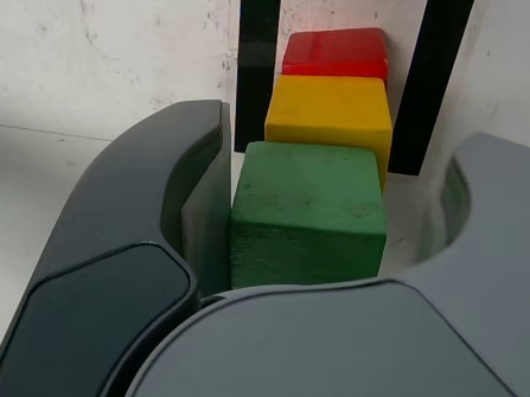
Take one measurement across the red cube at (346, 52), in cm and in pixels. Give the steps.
Physical size ~ 4.3 cm
Edges: (287, 45), (388, 58)
Size in the image = sqrt((388 - 287)**2 + (58 - 45)**2) = 102 px
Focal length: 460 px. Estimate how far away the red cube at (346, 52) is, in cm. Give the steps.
Distance from the camera = focal length * physical size / size in the image = 460 * 4.3 / 102 = 19.4 cm
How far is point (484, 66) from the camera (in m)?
0.20
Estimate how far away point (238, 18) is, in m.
0.21
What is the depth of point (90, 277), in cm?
7.0
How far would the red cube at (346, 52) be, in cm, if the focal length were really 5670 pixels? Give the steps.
Distance from the camera = focal length * physical size / size in the image = 5670 * 4.3 / 102 = 239.0 cm
